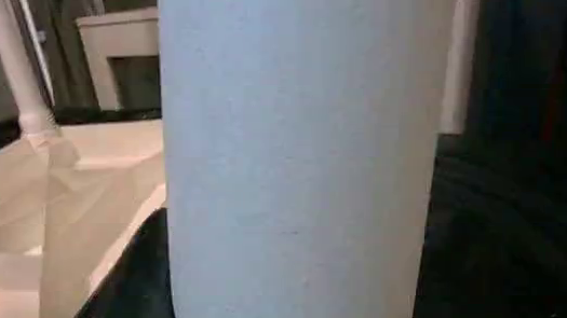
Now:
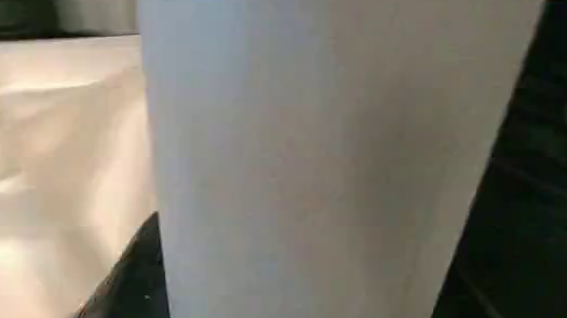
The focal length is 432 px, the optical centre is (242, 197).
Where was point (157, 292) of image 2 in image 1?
on the gripper
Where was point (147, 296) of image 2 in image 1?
on the gripper
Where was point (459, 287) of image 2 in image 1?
on the gripper
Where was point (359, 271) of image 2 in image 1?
out of view
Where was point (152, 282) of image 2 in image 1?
on the gripper
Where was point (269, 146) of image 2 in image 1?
out of view
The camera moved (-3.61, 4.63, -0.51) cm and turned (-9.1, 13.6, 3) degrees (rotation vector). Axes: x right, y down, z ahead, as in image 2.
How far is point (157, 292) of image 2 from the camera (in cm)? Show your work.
Same point in image 1: it moves with the camera, so can't triangulate
Estimated depth: about 6.8 cm
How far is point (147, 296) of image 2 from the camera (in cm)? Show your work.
Same point in image 1: it moves with the camera, so can't triangulate
Estimated depth: about 6.7 cm
